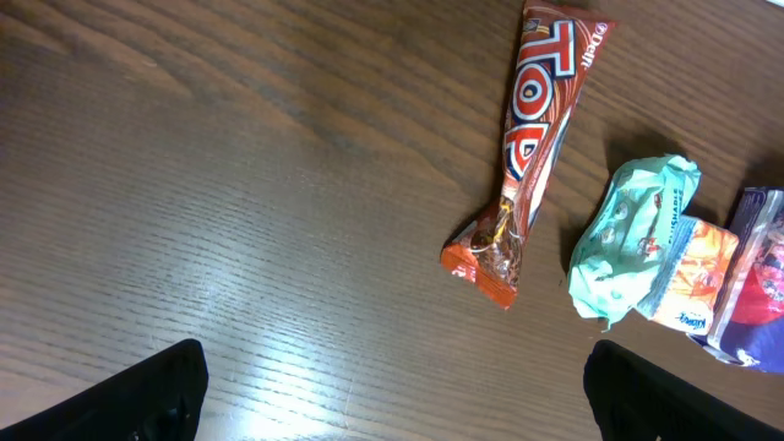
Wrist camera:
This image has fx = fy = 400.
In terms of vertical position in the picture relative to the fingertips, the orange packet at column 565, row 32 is further up.
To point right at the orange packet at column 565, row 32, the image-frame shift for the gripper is up.
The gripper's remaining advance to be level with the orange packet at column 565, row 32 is 0.17 m.
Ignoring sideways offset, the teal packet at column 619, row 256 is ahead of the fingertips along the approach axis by 0.14 m.
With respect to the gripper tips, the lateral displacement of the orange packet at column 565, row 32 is 0.09 m right.
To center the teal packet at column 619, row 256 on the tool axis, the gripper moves 0.14 m right and 0.05 m down.
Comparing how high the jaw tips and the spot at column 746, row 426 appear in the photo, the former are higher.
